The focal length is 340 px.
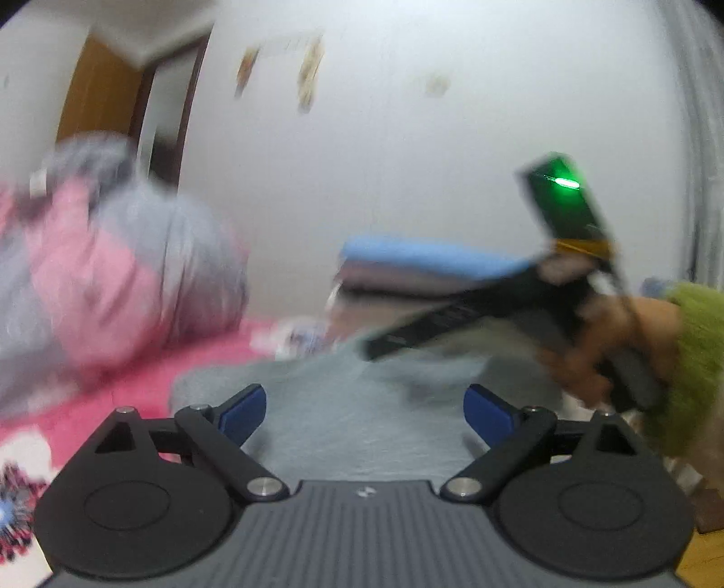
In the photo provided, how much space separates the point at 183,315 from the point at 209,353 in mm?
78

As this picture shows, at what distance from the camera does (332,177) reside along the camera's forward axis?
1.443 m

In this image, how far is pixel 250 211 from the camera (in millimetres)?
1627

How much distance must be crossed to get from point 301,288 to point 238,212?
1.851ft

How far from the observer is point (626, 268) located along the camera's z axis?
1.070 meters

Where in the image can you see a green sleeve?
[693, 344]

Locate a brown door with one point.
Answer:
(104,104)

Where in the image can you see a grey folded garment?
(362, 407)

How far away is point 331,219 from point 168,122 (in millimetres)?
1812

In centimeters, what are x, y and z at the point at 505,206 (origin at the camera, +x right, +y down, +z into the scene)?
(56.2, -41.0, 121.8)

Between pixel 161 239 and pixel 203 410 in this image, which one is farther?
pixel 161 239

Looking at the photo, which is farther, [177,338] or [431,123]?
[431,123]

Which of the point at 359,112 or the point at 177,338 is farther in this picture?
the point at 359,112

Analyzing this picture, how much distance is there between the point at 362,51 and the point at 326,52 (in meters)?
0.198

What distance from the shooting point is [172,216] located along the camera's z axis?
49.8 centimetres

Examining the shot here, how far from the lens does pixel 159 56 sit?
1.690 meters

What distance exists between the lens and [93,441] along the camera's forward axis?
0.206 ft

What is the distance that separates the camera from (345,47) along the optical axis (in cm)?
128.8

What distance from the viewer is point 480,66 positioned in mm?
1122

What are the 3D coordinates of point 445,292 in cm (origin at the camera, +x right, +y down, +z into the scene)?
(7.9, -1.6, 32.6)
